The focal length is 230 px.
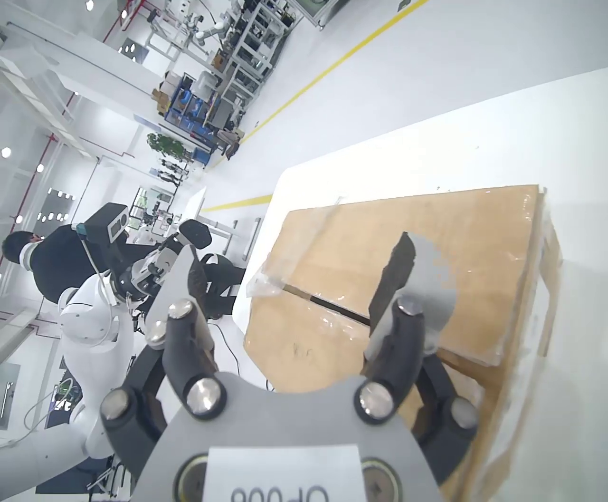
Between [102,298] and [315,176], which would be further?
[315,176]

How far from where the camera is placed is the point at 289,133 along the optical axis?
2539 mm

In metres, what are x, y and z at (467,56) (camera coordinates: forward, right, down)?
(1.065, 0.890, -0.963)

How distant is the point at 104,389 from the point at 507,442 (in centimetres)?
61.5

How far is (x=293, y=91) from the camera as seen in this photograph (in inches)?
111.71

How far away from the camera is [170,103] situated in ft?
16.505

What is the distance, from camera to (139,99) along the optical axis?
199.04 inches

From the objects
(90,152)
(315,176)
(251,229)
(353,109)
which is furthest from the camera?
(90,152)

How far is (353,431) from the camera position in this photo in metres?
0.051

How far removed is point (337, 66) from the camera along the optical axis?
2148 millimetres

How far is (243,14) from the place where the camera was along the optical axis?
12.201 ft

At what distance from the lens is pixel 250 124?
402.9cm

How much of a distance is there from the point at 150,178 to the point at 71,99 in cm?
257.8

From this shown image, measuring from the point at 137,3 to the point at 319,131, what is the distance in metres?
6.860

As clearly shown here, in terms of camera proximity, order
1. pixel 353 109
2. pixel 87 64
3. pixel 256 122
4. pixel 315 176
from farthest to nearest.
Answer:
pixel 87 64
pixel 256 122
pixel 353 109
pixel 315 176

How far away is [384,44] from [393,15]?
312 mm

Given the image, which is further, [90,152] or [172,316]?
[90,152]

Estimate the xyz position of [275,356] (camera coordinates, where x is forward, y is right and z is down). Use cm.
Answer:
(27.4, -2.4, 13.7)

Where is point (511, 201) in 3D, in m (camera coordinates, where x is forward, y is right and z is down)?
(0.136, 0.138, -0.027)

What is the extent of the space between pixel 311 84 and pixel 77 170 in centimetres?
713.9

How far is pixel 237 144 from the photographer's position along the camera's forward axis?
418.1cm

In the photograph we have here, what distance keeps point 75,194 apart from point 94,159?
112.1 centimetres

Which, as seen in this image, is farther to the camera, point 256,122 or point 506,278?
point 256,122
